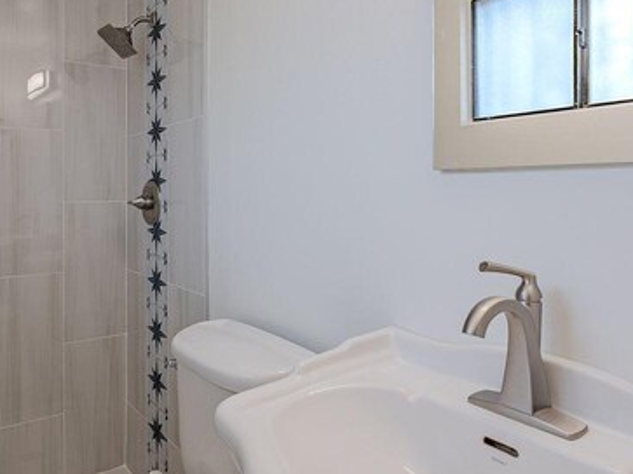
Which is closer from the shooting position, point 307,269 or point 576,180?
point 576,180

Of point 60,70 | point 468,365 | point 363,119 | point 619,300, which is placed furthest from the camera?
point 60,70

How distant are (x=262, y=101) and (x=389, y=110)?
45 centimetres

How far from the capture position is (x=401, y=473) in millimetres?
920

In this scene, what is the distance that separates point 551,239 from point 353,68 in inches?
20.6

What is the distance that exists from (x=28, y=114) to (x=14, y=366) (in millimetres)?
949

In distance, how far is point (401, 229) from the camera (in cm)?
108

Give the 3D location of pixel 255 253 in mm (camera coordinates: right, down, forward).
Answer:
(-165, 42, 1483)

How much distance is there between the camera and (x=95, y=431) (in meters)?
2.23

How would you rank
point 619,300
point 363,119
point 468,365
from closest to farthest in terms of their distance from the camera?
point 619,300
point 468,365
point 363,119

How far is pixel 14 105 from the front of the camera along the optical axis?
1952mm

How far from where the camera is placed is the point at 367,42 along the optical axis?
44.0 inches

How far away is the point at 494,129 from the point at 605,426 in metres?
0.45

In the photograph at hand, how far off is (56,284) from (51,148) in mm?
526

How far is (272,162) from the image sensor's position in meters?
1.39

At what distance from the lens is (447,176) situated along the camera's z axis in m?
1.00

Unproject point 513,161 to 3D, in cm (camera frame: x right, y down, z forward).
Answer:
(31, -12, 91)

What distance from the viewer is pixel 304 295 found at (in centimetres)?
132

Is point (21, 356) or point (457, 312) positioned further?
point (21, 356)

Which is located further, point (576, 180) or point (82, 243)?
point (82, 243)

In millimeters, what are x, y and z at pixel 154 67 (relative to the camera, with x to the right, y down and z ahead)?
(-601, -630, 1981)

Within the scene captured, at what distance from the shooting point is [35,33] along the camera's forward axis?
6.47ft

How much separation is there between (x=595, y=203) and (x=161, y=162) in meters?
1.47
